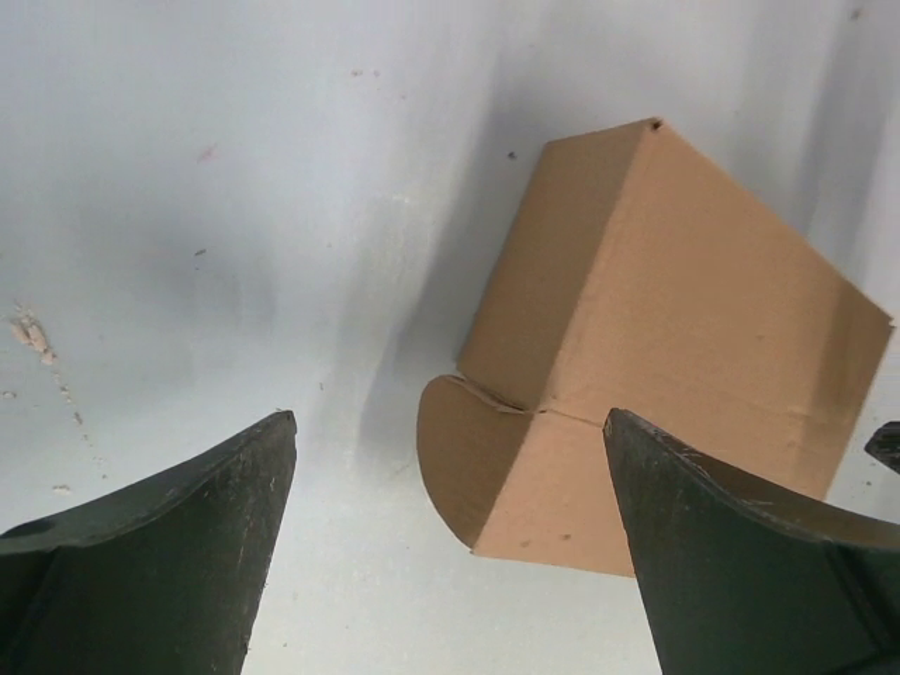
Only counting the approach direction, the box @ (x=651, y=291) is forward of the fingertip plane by 39 millimeters.
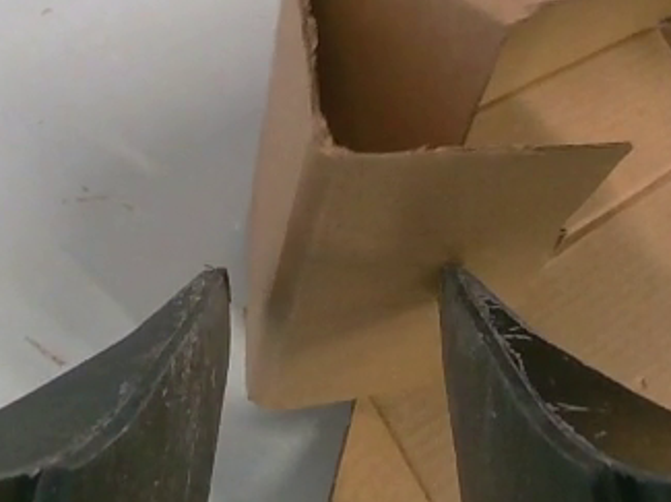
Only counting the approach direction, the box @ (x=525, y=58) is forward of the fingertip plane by 110 millimeters.
